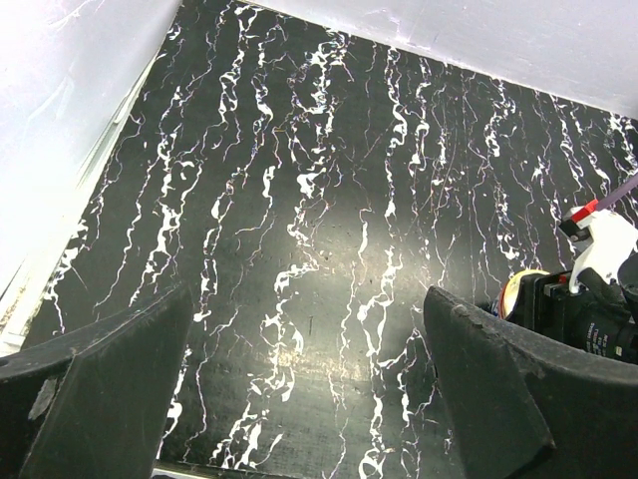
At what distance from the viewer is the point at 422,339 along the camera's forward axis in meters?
0.48

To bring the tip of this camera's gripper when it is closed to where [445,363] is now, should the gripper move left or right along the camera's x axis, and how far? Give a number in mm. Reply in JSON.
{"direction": "right", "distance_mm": 46}

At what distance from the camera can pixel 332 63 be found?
2.176ft

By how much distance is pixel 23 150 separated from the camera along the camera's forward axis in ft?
1.29

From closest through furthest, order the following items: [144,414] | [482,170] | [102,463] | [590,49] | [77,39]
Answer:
[102,463] → [144,414] → [77,39] → [482,170] → [590,49]

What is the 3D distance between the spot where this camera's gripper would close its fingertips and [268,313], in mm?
317

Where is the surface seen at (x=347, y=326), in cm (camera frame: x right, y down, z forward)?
(4.3, 10.1, 47.0)

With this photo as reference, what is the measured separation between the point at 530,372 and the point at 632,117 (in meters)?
0.97

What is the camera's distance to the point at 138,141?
1.696 feet

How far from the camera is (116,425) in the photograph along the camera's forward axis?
0.09 meters

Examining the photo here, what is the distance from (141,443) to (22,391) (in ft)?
0.14

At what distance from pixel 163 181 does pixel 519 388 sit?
48.9 centimetres

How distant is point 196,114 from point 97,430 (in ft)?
1.77

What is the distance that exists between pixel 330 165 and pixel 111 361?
19.88 inches

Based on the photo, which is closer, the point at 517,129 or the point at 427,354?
the point at 427,354

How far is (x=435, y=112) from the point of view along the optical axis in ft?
2.19

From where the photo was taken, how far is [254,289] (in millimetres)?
465

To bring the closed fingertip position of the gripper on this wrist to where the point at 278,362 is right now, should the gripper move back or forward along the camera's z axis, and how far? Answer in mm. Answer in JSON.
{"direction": "forward", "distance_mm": 286}

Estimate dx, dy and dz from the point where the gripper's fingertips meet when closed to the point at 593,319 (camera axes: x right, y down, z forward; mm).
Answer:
(240, 47, 177)

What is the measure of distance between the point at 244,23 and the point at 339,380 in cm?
58.9

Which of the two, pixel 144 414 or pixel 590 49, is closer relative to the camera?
pixel 144 414

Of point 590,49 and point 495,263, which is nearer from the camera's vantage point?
point 495,263

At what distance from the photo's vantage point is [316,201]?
537mm

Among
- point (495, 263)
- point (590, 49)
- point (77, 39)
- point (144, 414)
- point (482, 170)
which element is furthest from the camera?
point (590, 49)

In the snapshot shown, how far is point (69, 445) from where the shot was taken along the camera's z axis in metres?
0.07

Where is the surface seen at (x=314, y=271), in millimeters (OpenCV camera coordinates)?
(4, 37, 491)

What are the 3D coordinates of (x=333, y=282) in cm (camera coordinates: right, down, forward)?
(2.7, 5.1, 49.0)
